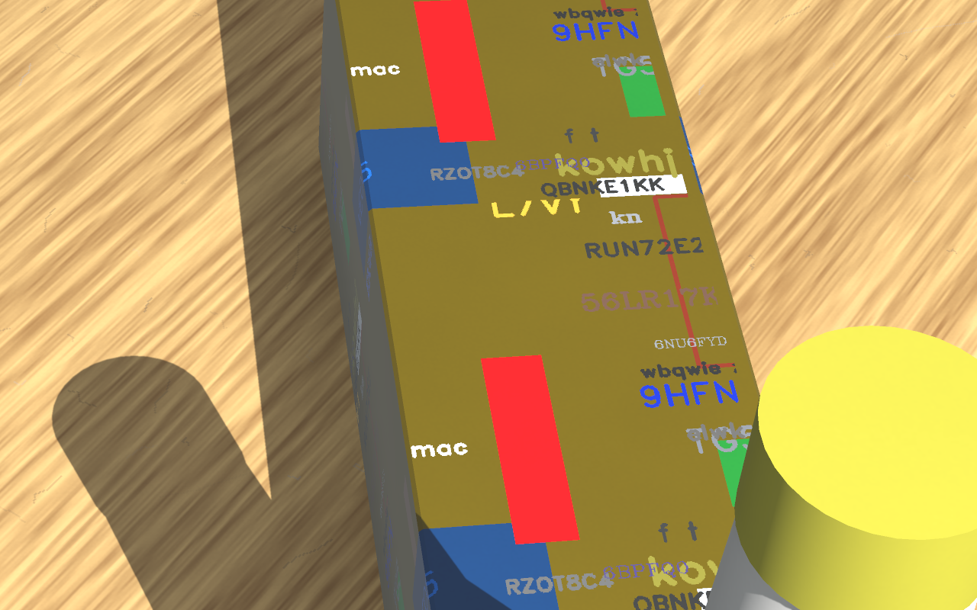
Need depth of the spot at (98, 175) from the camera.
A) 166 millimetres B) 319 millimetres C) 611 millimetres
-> C) 611 millimetres
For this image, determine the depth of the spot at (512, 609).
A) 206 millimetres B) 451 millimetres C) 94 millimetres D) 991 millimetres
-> B) 451 millimetres
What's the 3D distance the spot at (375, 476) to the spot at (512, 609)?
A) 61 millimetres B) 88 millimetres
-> B) 88 millimetres
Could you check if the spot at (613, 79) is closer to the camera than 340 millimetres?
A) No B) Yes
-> A) No
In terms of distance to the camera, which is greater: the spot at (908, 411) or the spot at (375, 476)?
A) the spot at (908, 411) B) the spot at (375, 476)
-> B) the spot at (375, 476)
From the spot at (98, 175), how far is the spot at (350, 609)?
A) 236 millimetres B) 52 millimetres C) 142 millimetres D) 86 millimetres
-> C) 142 millimetres
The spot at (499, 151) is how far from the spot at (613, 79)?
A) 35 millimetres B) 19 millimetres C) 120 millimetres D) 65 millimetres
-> A) 35 millimetres
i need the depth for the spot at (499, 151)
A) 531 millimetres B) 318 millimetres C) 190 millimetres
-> A) 531 millimetres
